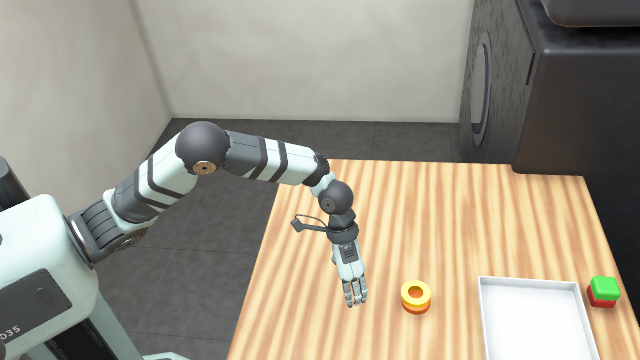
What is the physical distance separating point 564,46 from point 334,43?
1.673 meters

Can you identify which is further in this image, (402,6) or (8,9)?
(402,6)

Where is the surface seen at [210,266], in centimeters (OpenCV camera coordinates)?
(-51.3, 40.6, 228.2)

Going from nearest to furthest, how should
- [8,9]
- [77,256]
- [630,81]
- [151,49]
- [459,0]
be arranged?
[77,256] < [630,81] < [8,9] < [459,0] < [151,49]

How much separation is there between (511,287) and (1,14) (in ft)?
6.603

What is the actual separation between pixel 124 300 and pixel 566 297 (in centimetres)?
180.8

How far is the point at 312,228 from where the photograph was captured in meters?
0.979

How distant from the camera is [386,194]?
1.428 meters

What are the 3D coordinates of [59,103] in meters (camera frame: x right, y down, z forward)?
(-1.169, -0.343, 2.184)

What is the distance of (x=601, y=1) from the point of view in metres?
1.088

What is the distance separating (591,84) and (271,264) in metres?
0.932

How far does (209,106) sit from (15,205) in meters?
2.225

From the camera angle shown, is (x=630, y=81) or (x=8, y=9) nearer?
(x=630, y=81)

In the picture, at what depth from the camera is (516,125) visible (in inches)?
56.09

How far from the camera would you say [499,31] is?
1.737m

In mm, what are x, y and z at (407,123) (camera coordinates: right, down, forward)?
(537, -347, 2987)

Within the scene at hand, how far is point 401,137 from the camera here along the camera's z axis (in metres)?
2.889

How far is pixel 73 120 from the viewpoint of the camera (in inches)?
89.82

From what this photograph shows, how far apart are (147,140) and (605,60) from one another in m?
2.484

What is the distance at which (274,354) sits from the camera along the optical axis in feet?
3.549

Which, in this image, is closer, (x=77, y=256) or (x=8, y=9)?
(x=77, y=256)

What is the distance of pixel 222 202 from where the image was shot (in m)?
2.600

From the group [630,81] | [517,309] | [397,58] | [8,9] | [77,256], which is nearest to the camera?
[77,256]
